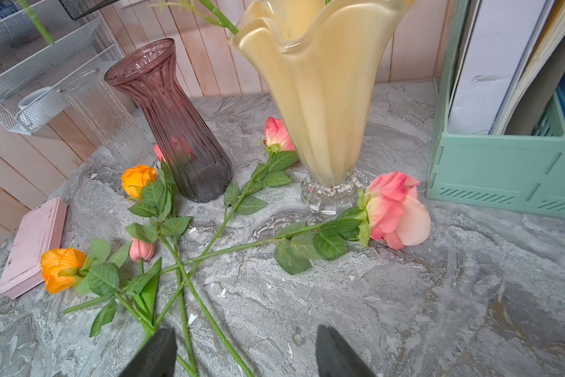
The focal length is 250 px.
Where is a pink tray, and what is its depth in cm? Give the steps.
Position in the image: (39, 232)
Edges: (16, 297), (53, 198)
Apparent span = √((53 − 16)² + (297 − 198)²) = 106 px
True span ≈ 20.7 cm
Distance from the camera = focal length × true span ÷ apparent span = 250 × 20.7 ÷ 106 = 48.8 cm
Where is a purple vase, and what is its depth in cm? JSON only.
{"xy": [144, 75], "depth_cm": 29.2}
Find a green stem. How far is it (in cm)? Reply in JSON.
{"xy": [203, 308], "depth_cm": 30.1}
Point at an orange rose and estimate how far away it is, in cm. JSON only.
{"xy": [59, 260], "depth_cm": 38.3}
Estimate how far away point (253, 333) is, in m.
0.281
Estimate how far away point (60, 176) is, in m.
0.739
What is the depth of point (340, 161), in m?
0.283
